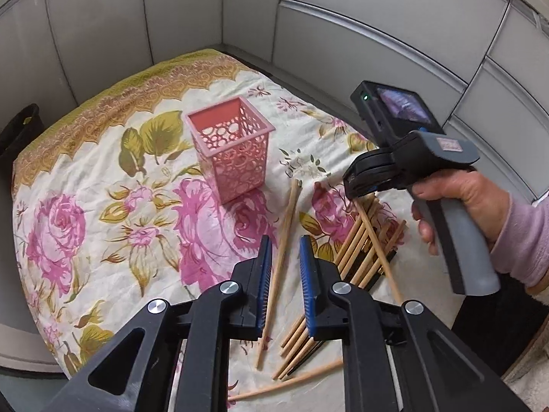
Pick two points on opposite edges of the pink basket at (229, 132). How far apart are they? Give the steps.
True size ≈ 11.5 cm
Opposite edges: (222, 102), (251, 189)
Size in pixels = √((251 - 222)² + (189 - 102)²) = 92 px
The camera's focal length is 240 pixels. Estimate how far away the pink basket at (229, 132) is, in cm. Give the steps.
Depth = focal length × true size / size in pixels = 240 × 11.5 / 92 = 30.0 cm
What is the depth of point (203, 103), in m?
0.401
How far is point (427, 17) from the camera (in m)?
0.431
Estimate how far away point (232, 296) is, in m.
0.072
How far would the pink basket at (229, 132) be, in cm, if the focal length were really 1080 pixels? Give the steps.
Depth = focal length × true size / size in pixels = 1080 × 11.5 / 92 = 135.0 cm
